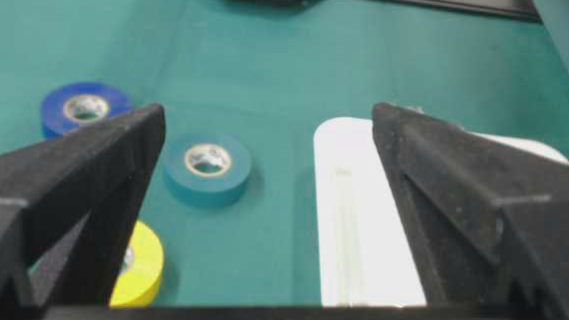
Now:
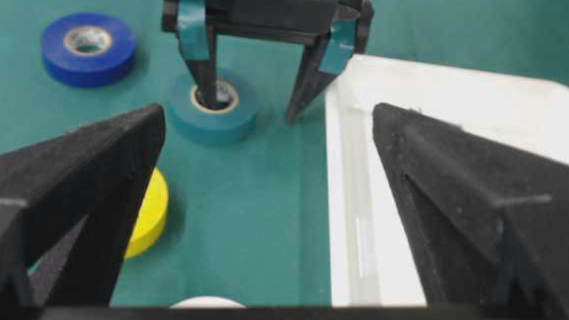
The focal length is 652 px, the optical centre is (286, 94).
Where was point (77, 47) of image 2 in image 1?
[76, 115]
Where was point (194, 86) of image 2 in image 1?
[189, 150]
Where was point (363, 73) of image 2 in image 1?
[350, 136]
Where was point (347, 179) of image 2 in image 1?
[336, 237]
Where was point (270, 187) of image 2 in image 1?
[262, 247]
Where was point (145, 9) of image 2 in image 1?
[141, 78]
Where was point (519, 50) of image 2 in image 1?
[501, 112]
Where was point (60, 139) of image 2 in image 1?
on the gripper
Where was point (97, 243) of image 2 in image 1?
on the gripper
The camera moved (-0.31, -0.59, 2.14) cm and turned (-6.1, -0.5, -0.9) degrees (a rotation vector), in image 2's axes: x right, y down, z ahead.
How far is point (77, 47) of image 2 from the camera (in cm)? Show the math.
In image 1: (76, 115)
Lens distortion: small
Without the rotation = (76, 115) rotated by (6.1, 0.5, 0.9) degrees = (82, 42)
Parallax in x = 82 - 77 = 5 px, too small to triangulate
Depth by eye ≈ 52.0 cm
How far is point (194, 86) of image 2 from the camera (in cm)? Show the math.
In image 1: (189, 150)
Lens distortion: small
Without the rotation = (189, 150) rotated by (6.1, 0.5, 0.9) degrees = (195, 79)
Parallax in y = 79 - 86 = -7 px, too small to triangulate
Depth by eye ≈ 50.3 cm
